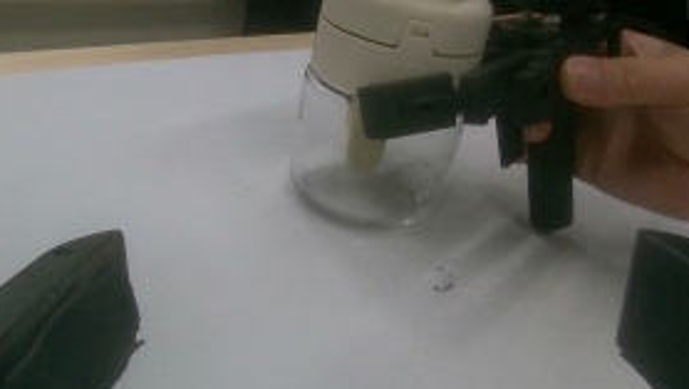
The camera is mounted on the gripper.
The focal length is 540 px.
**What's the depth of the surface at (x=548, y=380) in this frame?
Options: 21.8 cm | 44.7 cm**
21.8 cm

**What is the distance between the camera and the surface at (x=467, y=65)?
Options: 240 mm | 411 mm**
240 mm

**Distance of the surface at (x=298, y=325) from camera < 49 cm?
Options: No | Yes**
Yes

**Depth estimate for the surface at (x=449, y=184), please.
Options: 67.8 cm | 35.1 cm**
35.1 cm

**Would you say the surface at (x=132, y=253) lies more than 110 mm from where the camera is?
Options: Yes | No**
Yes

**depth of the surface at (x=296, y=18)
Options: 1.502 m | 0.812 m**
1.502 m

